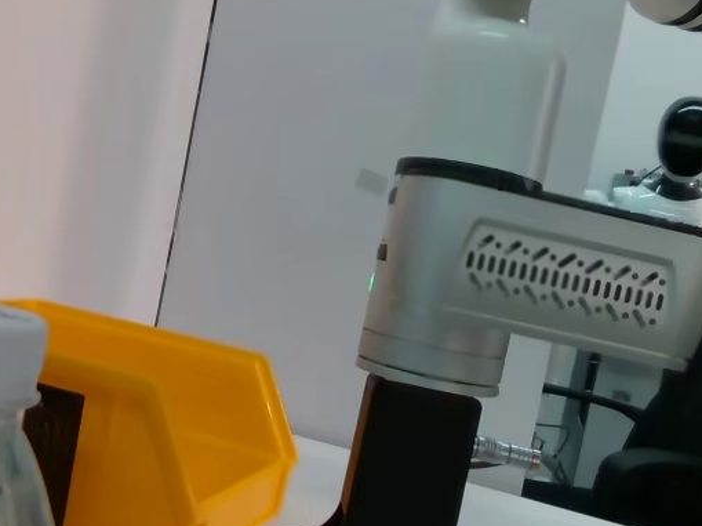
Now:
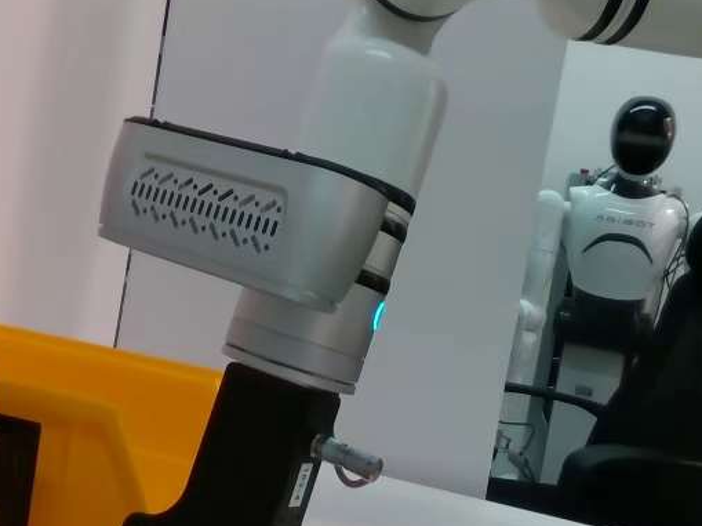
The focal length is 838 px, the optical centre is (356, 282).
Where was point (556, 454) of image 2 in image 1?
[591, 458]
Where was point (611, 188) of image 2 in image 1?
[656, 189]
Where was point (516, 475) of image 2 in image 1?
[549, 478]
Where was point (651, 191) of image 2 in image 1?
[698, 193]
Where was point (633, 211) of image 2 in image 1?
[679, 214]
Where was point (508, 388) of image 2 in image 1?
[545, 389]
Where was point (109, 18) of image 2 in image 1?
[159, 2]
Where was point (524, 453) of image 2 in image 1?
[558, 456]
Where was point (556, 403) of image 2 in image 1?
[592, 407]
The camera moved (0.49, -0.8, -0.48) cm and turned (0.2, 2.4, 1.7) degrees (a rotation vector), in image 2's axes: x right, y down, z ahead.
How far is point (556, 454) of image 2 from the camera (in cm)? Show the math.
Match in image 1: (591, 458)
Lens distortion: small
With the camera's turn undone = (591, 458) rotated by (-0.2, -2.4, -1.7) degrees = (559, 453)
Disparity in x = 559 - 556 = 3 px, too small to triangulate
Depth ≈ 229.3 cm
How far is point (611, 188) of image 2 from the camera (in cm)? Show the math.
Match in image 1: (656, 189)
Lens distortion: small
With the camera's turn undone = (656, 189) rotated by (-0.2, -2.4, -1.7) degrees = (614, 185)
Disparity in x = 614 - 611 = 3 px, too small to triangulate
Depth ≈ 221.6 cm
